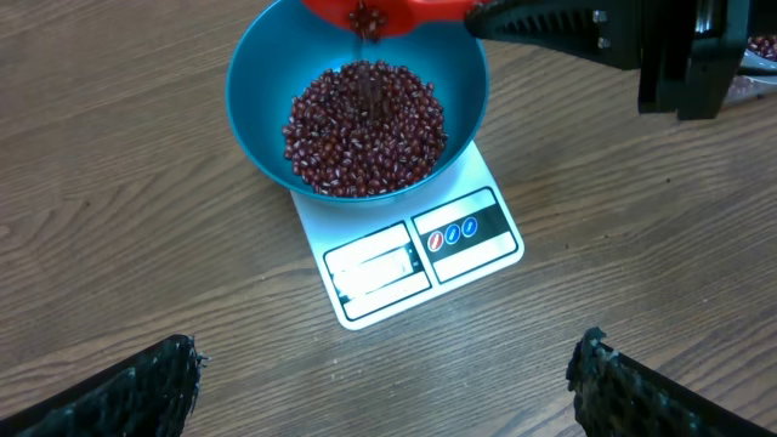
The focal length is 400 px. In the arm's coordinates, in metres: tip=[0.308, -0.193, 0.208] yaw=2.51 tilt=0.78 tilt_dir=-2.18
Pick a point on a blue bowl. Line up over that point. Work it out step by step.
Blue bowl: at (293, 46)
Spot straight below the gripper: (394, 353)
Error right in the picture ≈ -0.075 m
Error up in the picture ≈ 0.216 m
Picture right, in the arm's axes = (cos(yaw), sin(yaw)) = (cos(2.51), sin(2.51)) = (-0.807, 0.590)
Picture up, in the arm's axes = (-sin(yaw), cos(yaw)) = (-0.590, -0.807)
Move = error right × picture right + error up × picture up = -0.075 × (-0.807, 0.590) + 0.216 × (-0.590, -0.807) = (-0.067, -0.219) m
Target = tip + move = (0.308, -0.193) + (-0.067, -0.219) = (0.241, -0.412) m
Distance to move = √((-0.067)² + (-0.219)²) = 0.229 m
Lined up to begin with (within 0.02 m)? 0.229 ≥ 0.02, so no
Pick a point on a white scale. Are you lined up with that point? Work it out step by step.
White scale: at (401, 250)
Spot straight below the gripper: (394, 353)
Error right in the picture ≈ 0.005 m
Error up in the picture ≈ 0.074 m
Picture right, in the arm's axes = (cos(yaw), sin(yaw)) = (cos(2.51), sin(2.51)) = (-0.807, 0.590)
Picture up, in the arm's axes = (-sin(yaw), cos(yaw)) = (-0.590, -0.807)
Move = error right × picture right + error up × picture up = 0.005 × (-0.807, 0.590) + 0.074 × (-0.590, -0.807) = (-0.048, -0.057) m
Target = tip + move = (0.308, -0.193) + (-0.048, -0.057) = (0.260, -0.250) m
Distance to move = √((-0.048)² + (-0.057)²) = 0.075 m
Lined up (within 0.02 m)? 0.075 ≥ 0.02, so no
